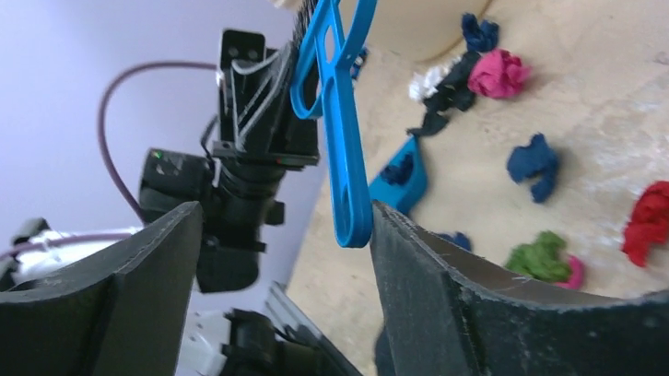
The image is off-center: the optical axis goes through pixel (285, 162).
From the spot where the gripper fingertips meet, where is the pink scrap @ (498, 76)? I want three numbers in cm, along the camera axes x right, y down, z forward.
(20.8, -10.9, 23.5)
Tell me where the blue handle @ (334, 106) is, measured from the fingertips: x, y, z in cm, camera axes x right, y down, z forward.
(2.2, -5.0, 2.3)
